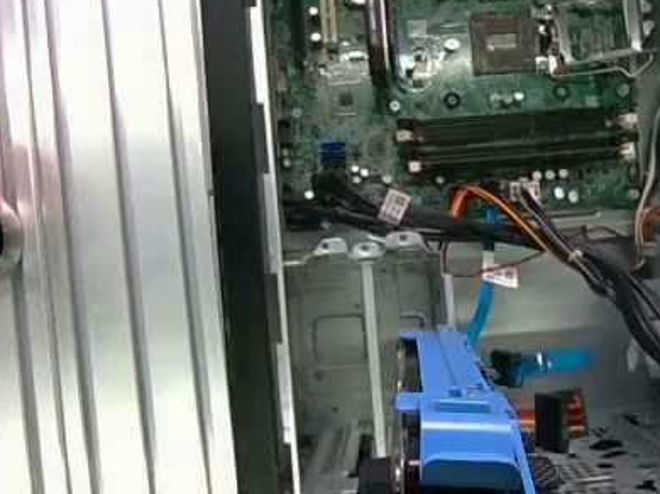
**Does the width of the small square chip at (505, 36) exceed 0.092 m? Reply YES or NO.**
NO

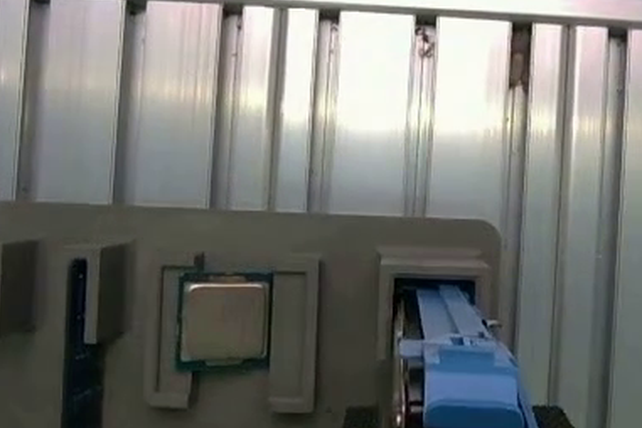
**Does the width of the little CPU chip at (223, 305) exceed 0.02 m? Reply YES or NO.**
YES

